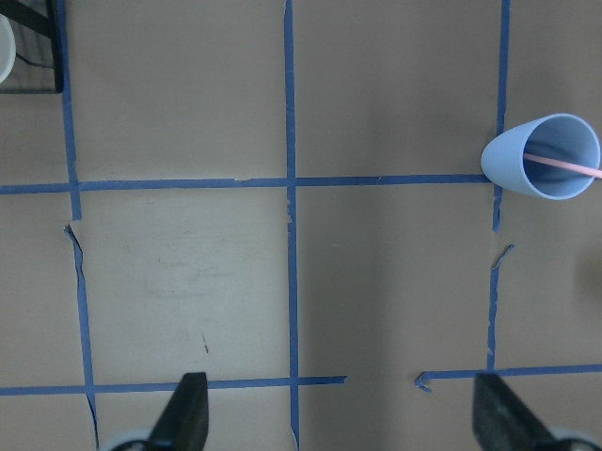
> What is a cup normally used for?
It is normally used for holding drinks.
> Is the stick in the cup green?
No, it's pink.
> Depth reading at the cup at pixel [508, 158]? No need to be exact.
17 inches
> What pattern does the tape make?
The blue strips of tape cross to form a grid of rectangles.
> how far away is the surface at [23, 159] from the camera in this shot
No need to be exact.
19 inches
